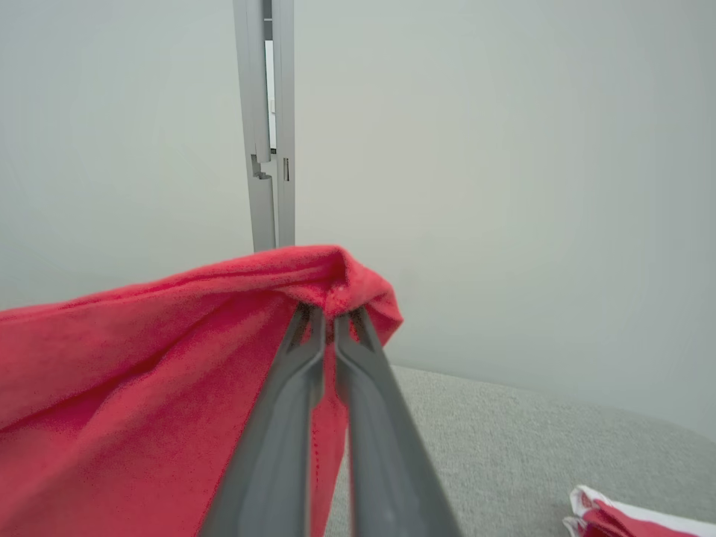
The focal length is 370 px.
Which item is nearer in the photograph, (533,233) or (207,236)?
(533,233)

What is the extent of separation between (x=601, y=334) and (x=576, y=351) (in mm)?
46

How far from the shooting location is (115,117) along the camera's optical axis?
1.859ft

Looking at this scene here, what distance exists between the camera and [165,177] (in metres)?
0.602

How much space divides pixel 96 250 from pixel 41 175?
17.6cm

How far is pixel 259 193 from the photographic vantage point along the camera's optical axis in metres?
0.593

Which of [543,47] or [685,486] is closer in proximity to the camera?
[685,486]

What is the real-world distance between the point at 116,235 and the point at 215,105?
0.348 meters

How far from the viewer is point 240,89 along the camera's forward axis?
0.520m

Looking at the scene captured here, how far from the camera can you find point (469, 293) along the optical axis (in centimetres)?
61.3

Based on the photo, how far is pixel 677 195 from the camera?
1.653 feet

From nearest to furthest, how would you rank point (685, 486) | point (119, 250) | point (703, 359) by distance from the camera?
point (685, 486) < point (703, 359) < point (119, 250)

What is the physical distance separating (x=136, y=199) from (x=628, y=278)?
80.5 centimetres

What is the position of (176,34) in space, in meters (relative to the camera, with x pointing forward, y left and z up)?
(0.496, 0.260, 0.338)

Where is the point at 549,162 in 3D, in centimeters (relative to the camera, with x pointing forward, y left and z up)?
(50.7, -24.8, 13.9)

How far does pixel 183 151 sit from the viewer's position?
576 millimetres

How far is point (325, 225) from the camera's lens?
59.7cm

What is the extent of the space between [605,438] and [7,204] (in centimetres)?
106.4

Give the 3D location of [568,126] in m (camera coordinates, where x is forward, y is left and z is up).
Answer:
(0.484, -0.262, 0.177)

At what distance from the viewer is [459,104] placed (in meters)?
0.489

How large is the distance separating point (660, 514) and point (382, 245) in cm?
42.9

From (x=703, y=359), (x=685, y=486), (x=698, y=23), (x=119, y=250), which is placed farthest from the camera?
(x=119, y=250)

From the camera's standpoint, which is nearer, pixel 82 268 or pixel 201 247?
pixel 201 247
